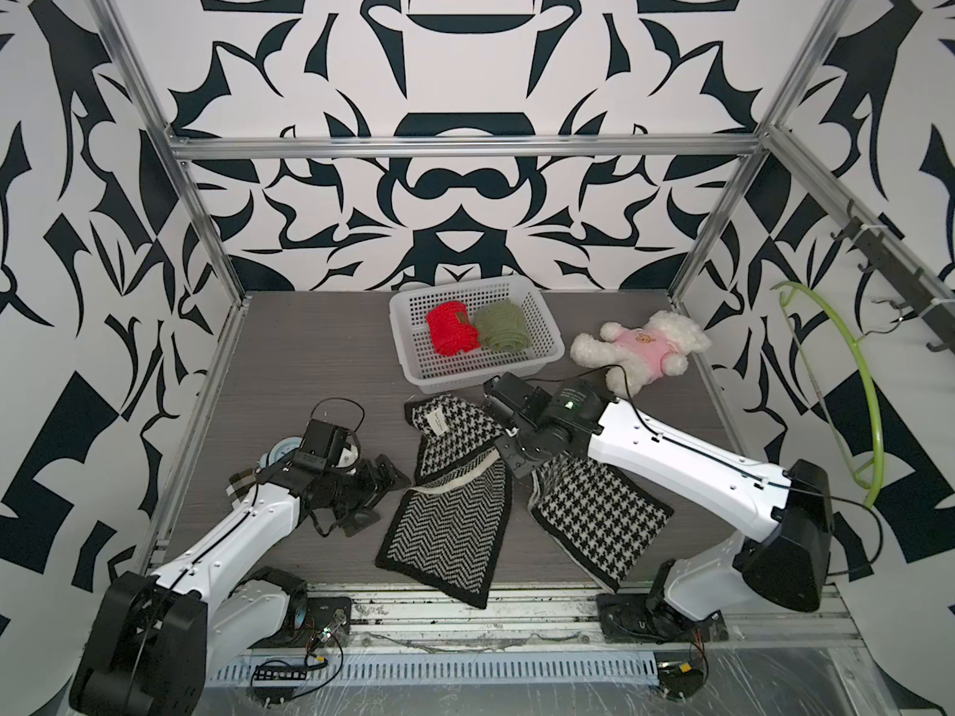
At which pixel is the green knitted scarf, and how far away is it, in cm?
(502, 326), 106.1 cm
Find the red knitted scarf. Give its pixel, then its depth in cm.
(450, 336), 104.1 cm
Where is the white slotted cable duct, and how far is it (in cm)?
(582, 666), 72.3 cm
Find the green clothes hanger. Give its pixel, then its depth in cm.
(876, 492), 65.6 cm
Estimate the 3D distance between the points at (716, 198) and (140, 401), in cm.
128.5
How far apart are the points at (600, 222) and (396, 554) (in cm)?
86.2
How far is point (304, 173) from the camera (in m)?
0.997
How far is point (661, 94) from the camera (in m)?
0.878
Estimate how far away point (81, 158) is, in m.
0.728
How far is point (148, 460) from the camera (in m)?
0.904
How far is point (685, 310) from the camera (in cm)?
125.0
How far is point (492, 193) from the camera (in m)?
1.042
